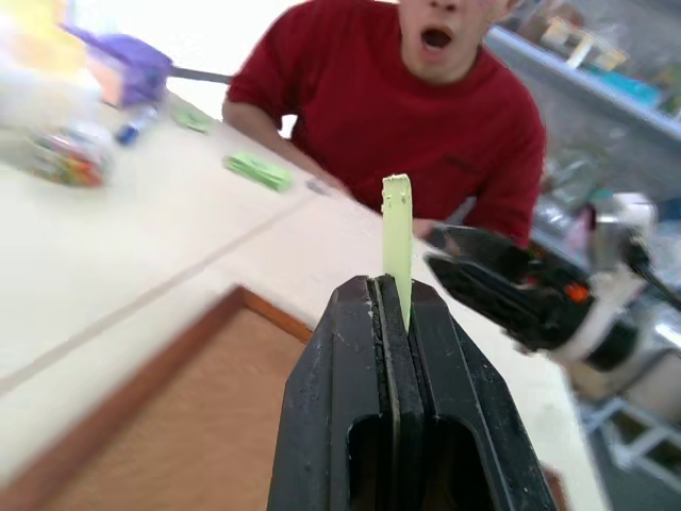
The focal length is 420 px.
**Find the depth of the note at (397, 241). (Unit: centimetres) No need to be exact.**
9 cm.

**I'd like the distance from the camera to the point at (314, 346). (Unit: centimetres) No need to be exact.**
7 cm.

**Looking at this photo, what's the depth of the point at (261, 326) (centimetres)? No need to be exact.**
31 cm.

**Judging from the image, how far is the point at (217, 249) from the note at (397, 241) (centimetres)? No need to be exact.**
32 cm.

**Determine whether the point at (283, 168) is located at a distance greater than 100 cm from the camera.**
No.

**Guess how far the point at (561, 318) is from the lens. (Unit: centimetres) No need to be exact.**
28 cm.

